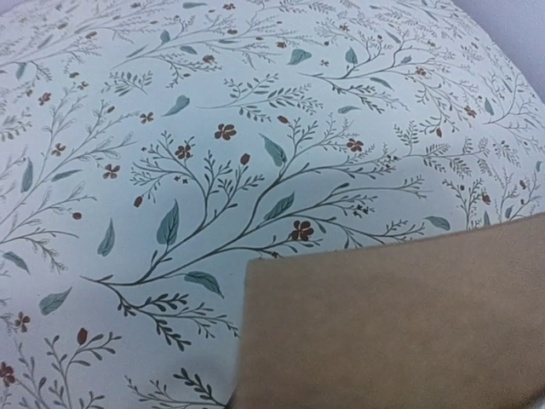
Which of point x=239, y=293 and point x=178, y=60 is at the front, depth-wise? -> point x=239, y=293
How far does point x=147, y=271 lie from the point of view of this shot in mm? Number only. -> 171
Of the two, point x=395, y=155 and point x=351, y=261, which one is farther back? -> point x=395, y=155
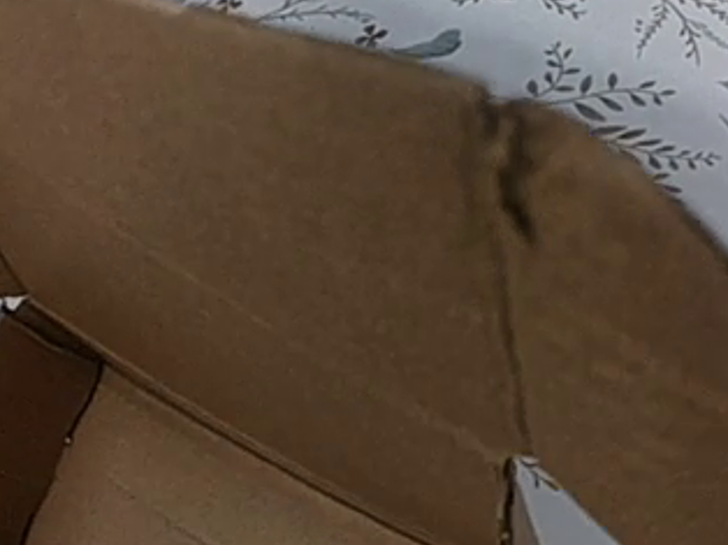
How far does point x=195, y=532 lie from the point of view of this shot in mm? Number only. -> 231
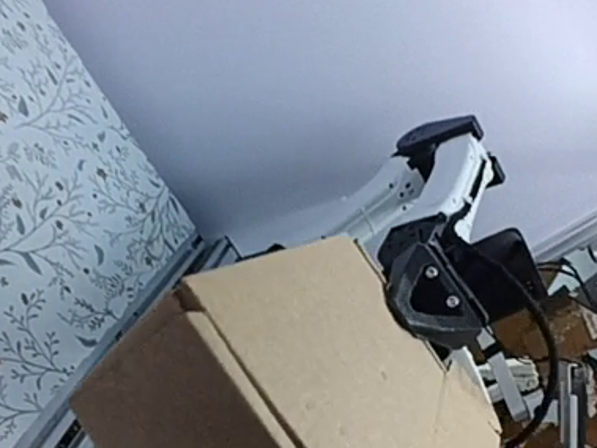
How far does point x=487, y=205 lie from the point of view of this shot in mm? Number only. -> 810
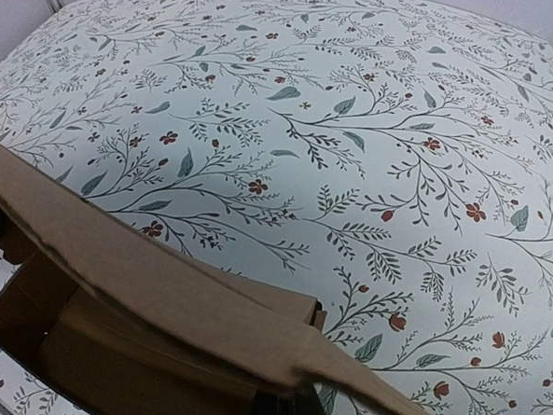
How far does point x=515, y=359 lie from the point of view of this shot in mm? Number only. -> 164
